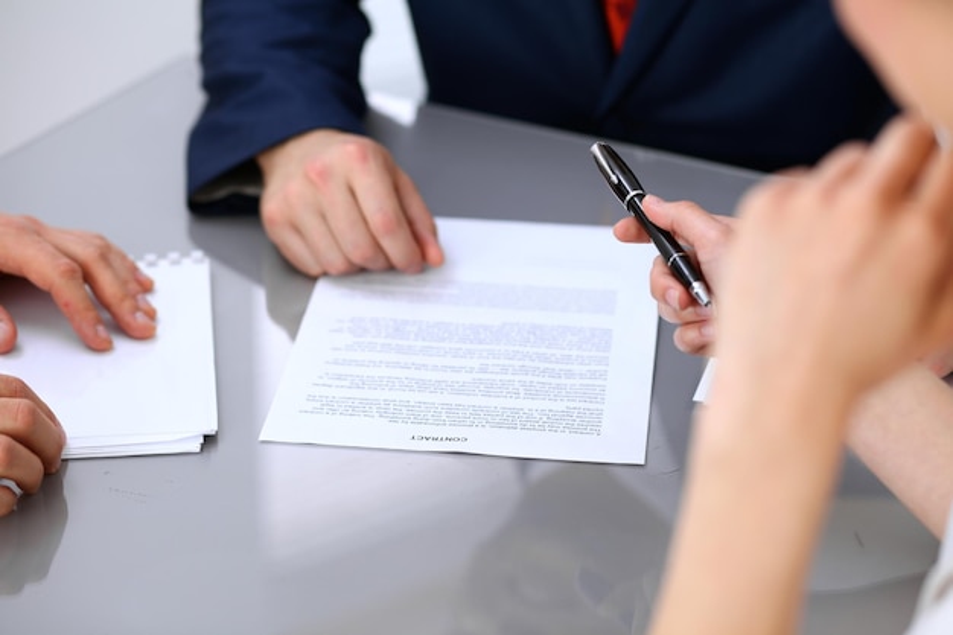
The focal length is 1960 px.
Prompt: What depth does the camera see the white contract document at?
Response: 110.3 centimeters

